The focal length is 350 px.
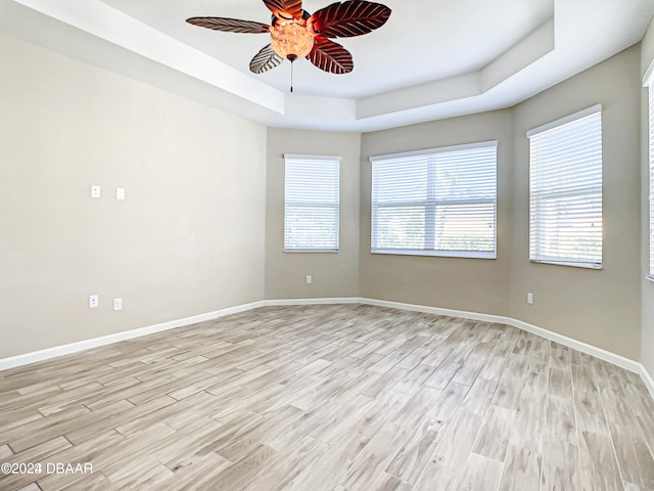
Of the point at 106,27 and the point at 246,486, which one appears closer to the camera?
the point at 246,486

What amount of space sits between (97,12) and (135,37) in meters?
0.31

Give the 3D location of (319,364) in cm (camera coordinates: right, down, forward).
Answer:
(-6, 100, 296)

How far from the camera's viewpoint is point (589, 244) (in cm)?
335

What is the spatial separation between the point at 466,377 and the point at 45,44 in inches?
170

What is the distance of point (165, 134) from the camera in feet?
12.9

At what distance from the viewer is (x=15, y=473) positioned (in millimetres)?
1588

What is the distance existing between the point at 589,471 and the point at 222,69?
4380mm

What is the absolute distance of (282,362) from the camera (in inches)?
118

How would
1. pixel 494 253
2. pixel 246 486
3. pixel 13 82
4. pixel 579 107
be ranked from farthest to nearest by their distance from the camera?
pixel 494 253, pixel 579 107, pixel 13 82, pixel 246 486

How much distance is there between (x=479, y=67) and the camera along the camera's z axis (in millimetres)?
3867

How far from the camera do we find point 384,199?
17.5ft

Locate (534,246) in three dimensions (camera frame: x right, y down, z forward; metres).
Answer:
(2.37, 0.01, 4.02)

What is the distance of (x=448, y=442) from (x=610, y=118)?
315 centimetres

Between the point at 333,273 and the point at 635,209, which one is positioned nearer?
the point at 635,209

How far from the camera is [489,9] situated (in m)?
2.87

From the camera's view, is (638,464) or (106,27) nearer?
(638,464)

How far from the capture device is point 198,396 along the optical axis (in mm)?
2361

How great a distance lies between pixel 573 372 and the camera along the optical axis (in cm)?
287

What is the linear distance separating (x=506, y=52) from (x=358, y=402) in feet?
11.7

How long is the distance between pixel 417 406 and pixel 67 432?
6.62 ft

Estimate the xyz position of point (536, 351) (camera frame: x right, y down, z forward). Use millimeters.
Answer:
(2021, 1018, 3391)

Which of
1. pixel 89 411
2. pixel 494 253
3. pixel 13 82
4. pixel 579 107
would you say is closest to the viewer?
pixel 89 411
